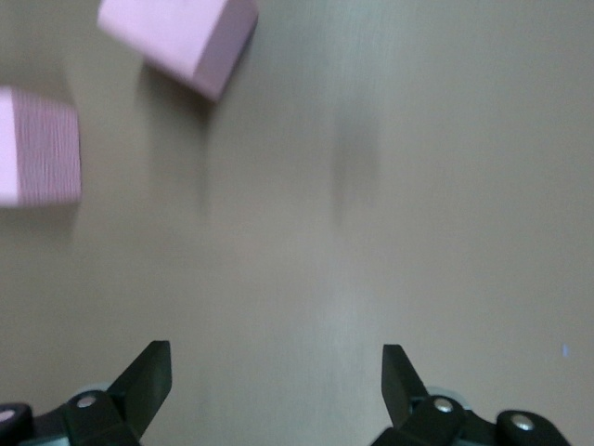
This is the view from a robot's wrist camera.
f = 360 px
The up/down offset of the pink block located at [40, 155] from the tool axis, in the gripper's own frame, is 4.0 inches up.
Moving straight along its axis, the tool tip reaches the level of the pink block located at [40, 155] after 2.6 inches.
Lining my fingers up with the pink block located at [40, 155] takes a sideways move of 6.0 inches left.
